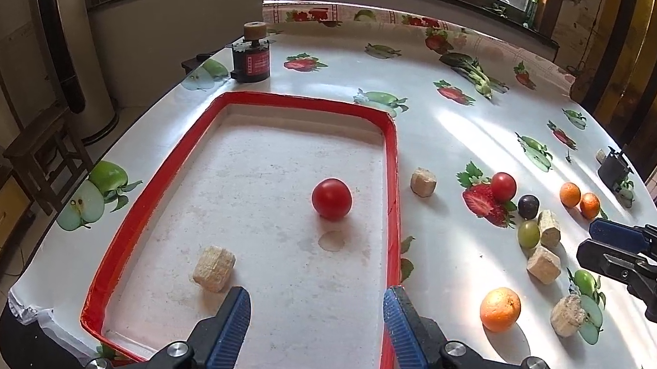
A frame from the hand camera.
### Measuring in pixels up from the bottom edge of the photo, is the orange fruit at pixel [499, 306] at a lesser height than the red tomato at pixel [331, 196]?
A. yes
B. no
A

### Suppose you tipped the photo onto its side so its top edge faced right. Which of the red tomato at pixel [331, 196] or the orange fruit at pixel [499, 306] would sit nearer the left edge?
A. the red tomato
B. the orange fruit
B

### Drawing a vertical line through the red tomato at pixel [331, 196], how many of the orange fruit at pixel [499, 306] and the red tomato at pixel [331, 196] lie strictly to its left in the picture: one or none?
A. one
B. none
B

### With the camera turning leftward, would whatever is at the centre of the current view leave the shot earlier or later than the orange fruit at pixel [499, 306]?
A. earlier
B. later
B

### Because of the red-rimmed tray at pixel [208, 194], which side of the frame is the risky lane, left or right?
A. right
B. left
B

